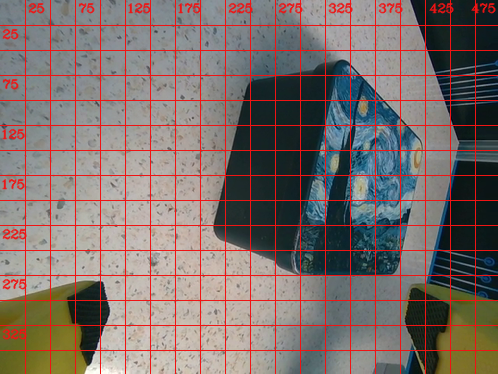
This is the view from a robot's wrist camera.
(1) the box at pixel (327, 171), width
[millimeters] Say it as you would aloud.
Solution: One hundred twenty-seven millimetres
